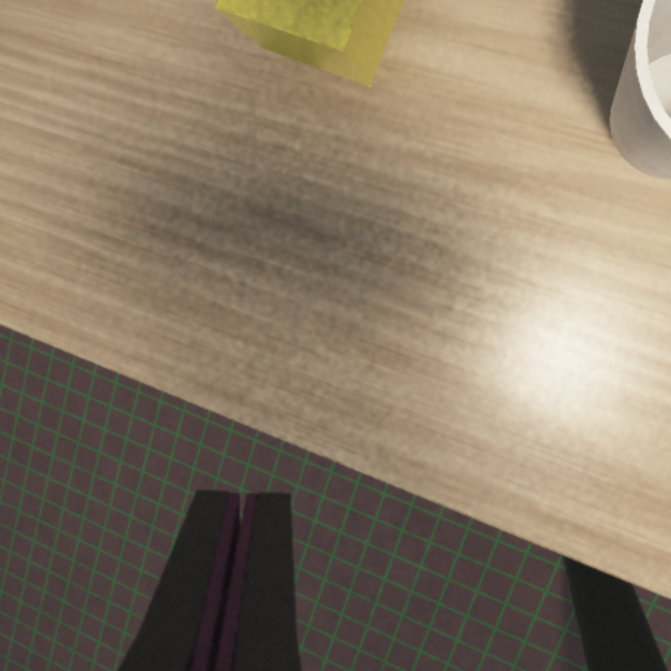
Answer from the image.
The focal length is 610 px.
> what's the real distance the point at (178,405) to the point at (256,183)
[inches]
37.6 in
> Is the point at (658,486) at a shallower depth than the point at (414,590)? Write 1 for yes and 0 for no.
1
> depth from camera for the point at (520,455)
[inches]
12.2 in
